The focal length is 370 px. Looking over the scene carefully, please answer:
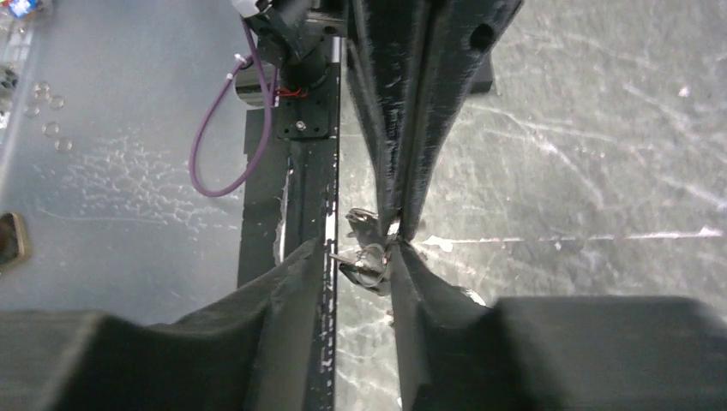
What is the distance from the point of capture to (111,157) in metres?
0.512

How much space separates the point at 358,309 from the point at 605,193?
0.318m

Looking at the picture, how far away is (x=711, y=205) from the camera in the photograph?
416mm

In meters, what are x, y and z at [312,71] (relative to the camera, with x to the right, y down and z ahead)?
(-0.074, -0.169, 0.474)

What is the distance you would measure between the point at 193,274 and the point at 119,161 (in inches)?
8.00

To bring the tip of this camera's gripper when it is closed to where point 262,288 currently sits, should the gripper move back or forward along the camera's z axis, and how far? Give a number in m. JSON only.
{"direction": "back", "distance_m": 0.053}

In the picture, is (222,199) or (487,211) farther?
(222,199)

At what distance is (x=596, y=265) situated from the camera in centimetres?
41.1

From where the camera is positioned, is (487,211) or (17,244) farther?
(17,244)

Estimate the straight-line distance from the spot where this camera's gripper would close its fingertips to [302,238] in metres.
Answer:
0.314

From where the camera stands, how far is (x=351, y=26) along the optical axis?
0.140 m

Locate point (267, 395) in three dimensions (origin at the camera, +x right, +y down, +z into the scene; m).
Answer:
(-0.021, 0.039, 0.076)

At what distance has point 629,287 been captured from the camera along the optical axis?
401 millimetres

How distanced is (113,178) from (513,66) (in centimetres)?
56.1

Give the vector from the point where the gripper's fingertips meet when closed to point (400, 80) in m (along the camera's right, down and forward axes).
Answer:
(0.015, -0.057, -0.035)

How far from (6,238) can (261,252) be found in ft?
1.150

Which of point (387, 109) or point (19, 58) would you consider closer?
point (387, 109)

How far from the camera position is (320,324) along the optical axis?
1.391 feet

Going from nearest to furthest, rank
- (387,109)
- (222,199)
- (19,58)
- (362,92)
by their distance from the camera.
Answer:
(387,109) < (362,92) < (222,199) < (19,58)

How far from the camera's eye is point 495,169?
454mm

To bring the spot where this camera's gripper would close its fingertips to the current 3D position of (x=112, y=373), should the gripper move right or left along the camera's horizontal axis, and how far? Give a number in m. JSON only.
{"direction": "left", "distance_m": 0.020}

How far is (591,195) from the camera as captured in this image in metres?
0.433

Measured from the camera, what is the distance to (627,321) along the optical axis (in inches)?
1.28

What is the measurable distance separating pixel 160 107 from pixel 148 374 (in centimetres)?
57.9

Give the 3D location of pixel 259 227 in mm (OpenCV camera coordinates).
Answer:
(-137, 29, 459)

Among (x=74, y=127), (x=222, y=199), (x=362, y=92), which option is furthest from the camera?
(x=74, y=127)

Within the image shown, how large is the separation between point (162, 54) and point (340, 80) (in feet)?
0.919
